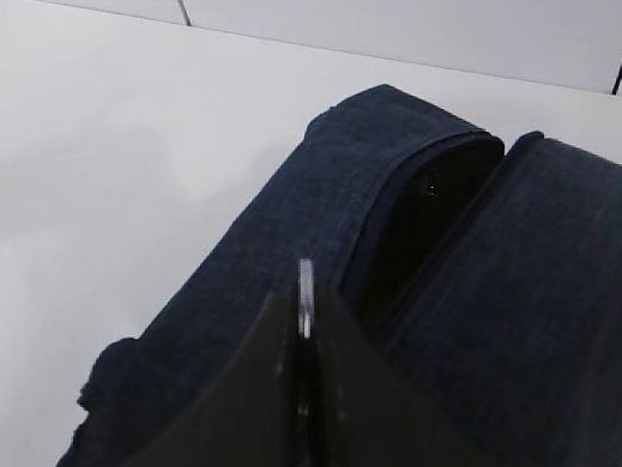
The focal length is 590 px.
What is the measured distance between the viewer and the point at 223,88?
53.1 cm

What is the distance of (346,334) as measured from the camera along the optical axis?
3.82 inches

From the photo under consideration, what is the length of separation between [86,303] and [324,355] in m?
0.367

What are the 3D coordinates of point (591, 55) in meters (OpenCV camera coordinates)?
(0.206, -0.131, 0.431)

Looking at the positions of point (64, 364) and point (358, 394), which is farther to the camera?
point (64, 364)

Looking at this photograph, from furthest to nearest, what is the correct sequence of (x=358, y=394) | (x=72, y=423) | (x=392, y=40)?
(x=392, y=40) > (x=72, y=423) > (x=358, y=394)

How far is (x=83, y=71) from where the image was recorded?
1.910ft

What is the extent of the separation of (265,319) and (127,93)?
1.634 ft

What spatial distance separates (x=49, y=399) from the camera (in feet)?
1.258

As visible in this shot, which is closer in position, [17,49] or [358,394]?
[358,394]

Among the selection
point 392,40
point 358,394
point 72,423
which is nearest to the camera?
point 358,394

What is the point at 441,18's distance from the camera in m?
0.458

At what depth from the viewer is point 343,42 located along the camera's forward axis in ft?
1.716

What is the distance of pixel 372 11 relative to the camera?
1.577 feet

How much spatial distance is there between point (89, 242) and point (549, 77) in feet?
1.249

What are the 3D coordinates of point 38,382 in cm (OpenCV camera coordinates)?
(-17.8, 9.7, 39.1)

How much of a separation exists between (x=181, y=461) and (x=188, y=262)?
0.368 m

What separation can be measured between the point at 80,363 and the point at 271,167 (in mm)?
197

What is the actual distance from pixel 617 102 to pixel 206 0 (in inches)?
14.59

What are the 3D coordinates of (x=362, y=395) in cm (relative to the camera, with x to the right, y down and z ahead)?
(0.7, 2.2, 8.1)

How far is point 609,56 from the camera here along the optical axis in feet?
1.397

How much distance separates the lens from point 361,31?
0.504m

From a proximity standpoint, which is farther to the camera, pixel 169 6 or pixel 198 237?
pixel 169 6
